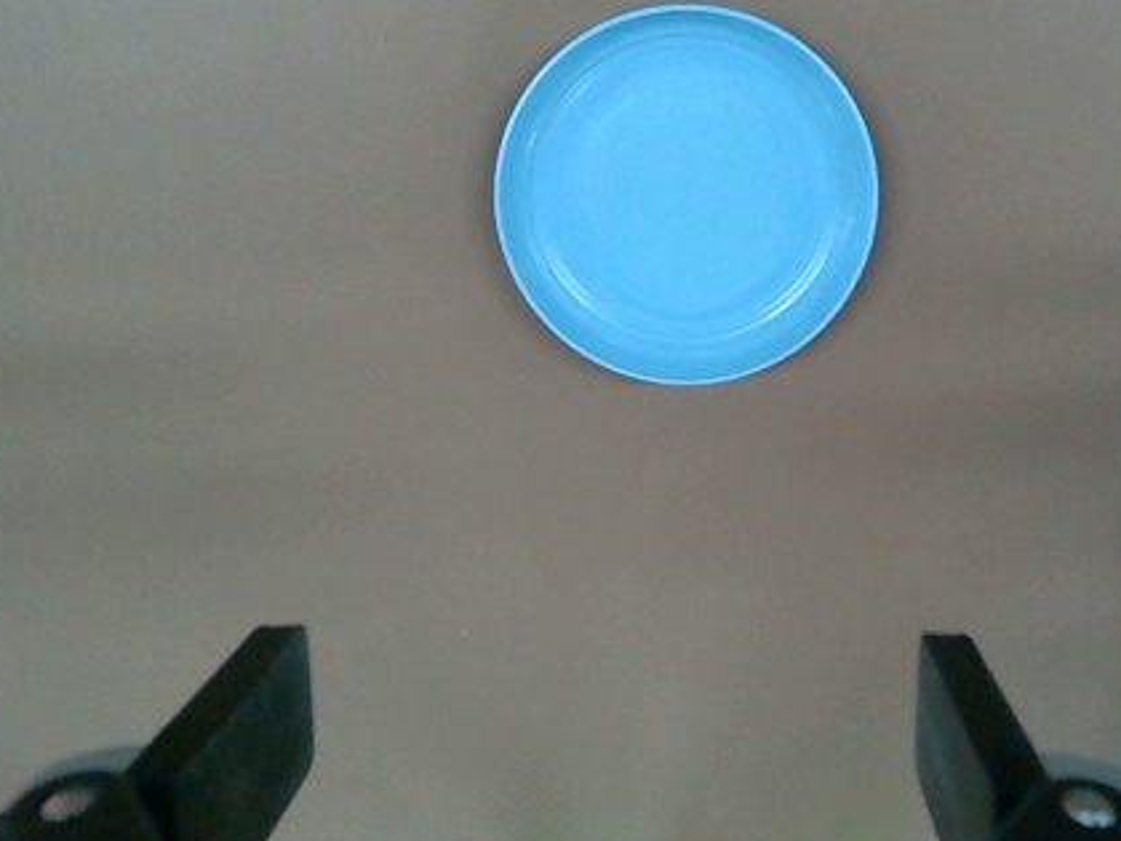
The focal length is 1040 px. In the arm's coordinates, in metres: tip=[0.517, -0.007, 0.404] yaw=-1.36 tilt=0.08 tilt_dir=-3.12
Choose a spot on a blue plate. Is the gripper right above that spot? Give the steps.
Blue plate: pixel (687, 196)
Spot straight below the gripper: (676, 245)
Error right in the image: about 0.006 m
Error up in the image: about 0.026 m
Image right, in the arm's axes = (cos(yaw), sin(yaw)) = (cos(-1.36), sin(-1.36)) = (0.209, -0.978)
Image up, in the arm's axes = (-sin(yaw), cos(yaw)) = (0.978, 0.209)
Move = error right * image right + error up * image up = 0.006 * (0.209, -0.978) + 0.026 * (0.978, 0.209) = (0.027, 0.000) m
New position = tip + move = (0.517, -0.007) + (0.027, 0.000) = (0.544, -0.007) m
Length of the move = sqrt(0.027^2 + 0.000^2) = 0.027 m
Lined up (within 0.02 m)? 0.027 >= 0.02, so no
